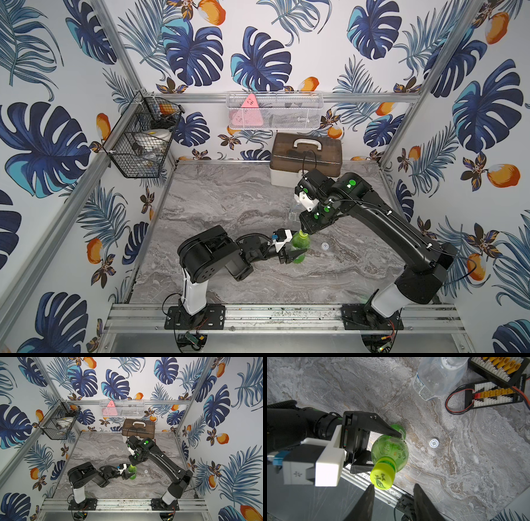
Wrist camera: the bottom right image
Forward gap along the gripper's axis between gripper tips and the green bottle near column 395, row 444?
6.7 cm

